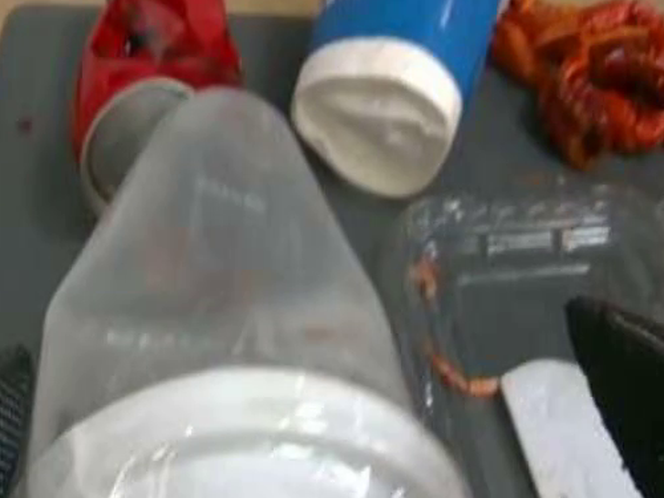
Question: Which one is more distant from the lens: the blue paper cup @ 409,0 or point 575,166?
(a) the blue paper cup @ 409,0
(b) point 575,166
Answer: b

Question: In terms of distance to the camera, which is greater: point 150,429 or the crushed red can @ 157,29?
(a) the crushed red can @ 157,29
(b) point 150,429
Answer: a

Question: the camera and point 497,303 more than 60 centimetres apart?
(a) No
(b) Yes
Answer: a

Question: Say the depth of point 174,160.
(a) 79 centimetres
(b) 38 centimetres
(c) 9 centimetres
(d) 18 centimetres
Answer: d

